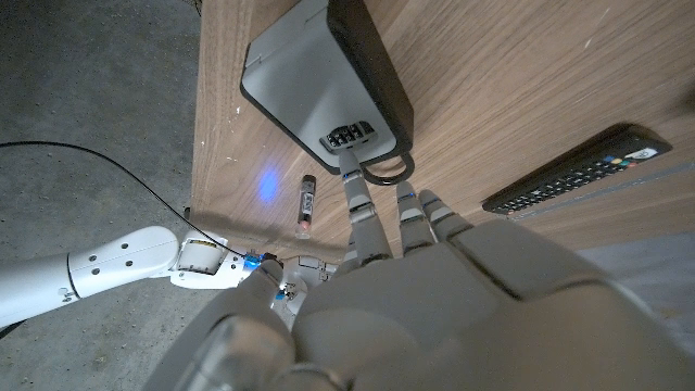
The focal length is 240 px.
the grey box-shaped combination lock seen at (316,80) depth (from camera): 0.152 meters
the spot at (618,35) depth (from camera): 0.157 meters
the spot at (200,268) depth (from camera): 0.401 meters
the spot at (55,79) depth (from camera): 0.664 meters
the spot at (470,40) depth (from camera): 0.165 meters
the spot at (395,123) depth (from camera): 0.181 meters
